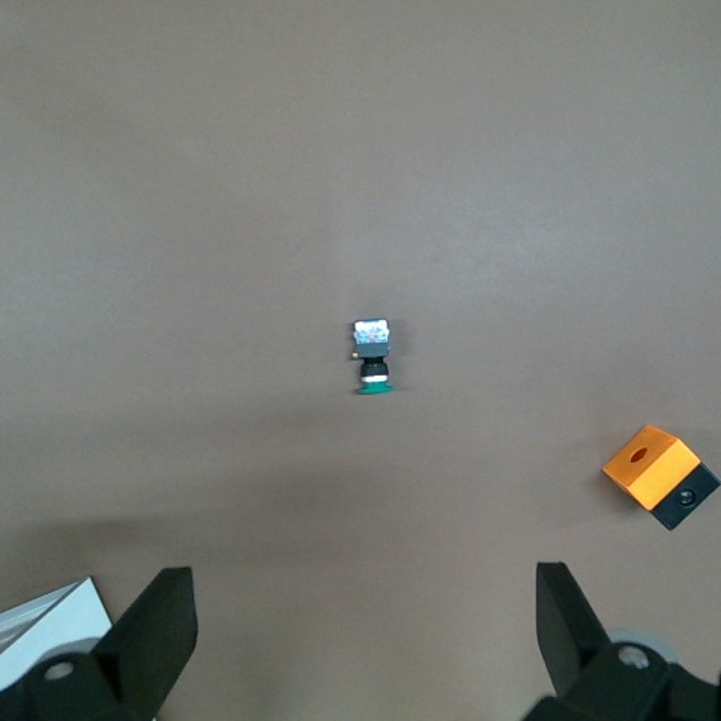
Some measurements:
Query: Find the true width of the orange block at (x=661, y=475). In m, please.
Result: About 0.095 m across.
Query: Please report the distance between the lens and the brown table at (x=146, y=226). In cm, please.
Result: Close to 61.9 cm.
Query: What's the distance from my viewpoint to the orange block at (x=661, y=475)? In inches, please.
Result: Close to 22.5 in.
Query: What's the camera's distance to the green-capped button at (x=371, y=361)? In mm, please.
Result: It's roughly 615 mm from the lens.
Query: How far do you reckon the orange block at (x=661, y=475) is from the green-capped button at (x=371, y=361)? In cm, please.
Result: approx 31.3 cm
